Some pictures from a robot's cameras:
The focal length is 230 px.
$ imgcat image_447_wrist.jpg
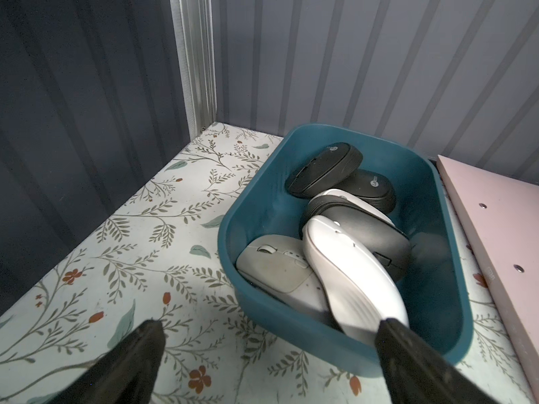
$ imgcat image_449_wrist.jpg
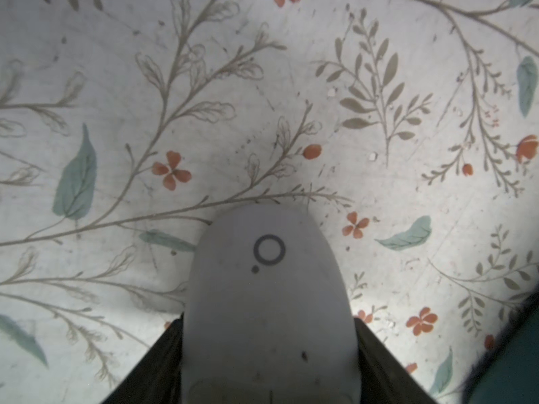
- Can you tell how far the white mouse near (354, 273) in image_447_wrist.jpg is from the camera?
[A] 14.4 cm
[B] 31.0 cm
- A
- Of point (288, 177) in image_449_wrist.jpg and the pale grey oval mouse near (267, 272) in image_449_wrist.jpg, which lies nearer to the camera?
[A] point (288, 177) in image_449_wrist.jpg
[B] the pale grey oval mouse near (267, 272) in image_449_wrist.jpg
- B
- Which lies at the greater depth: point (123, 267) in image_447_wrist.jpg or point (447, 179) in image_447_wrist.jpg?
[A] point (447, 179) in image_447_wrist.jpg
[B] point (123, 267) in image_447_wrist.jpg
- A
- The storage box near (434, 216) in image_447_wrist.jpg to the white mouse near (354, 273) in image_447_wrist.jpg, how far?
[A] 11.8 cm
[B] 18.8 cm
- A
